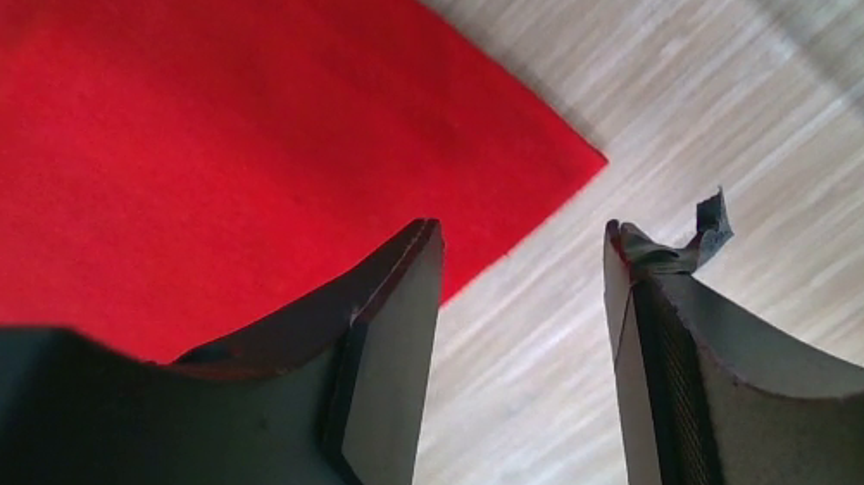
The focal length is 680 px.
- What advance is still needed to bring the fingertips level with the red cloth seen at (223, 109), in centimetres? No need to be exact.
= 3
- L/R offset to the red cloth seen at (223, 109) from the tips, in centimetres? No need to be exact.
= 7 to the left
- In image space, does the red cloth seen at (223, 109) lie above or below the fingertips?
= above
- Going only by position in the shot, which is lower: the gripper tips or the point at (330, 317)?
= the point at (330, 317)
